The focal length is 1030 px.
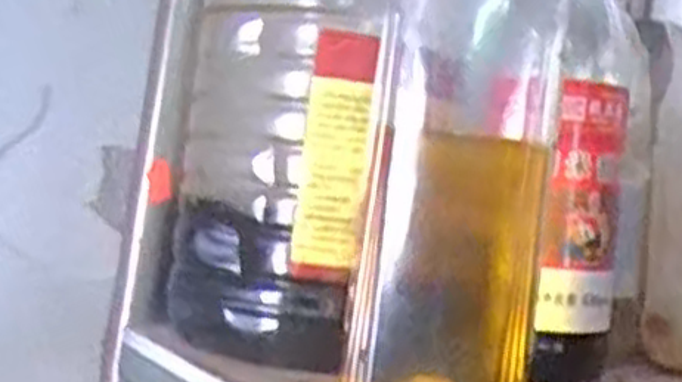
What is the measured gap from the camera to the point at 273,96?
46.1 cm

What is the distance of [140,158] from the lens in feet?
1.738

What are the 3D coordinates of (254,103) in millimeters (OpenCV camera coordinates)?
(-39, -39, 464)

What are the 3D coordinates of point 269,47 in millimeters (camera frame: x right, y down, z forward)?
(-32, -64, 457)

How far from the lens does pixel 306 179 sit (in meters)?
0.442

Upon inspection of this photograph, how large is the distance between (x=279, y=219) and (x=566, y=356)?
0.148 metres

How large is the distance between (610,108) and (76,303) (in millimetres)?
308

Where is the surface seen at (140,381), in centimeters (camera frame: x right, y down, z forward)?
(-9.4, 9.0, 49.5)

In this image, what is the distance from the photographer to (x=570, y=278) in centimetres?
46.4

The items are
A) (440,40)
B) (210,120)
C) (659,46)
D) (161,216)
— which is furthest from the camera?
(659,46)

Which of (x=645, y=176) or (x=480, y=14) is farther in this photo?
(x=645, y=176)

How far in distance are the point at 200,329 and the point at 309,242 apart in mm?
77

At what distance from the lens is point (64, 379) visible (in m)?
0.570

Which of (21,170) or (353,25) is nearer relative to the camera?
(353,25)

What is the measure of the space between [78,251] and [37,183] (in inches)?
1.74

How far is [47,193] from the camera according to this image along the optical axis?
56.2 centimetres

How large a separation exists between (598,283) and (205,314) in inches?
7.14

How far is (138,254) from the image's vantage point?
536mm

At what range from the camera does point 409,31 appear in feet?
1.345

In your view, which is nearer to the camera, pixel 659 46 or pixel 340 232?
pixel 340 232

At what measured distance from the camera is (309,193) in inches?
17.29

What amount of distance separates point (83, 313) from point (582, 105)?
29.4 centimetres

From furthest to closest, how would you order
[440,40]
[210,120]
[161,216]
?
[161,216] → [210,120] → [440,40]
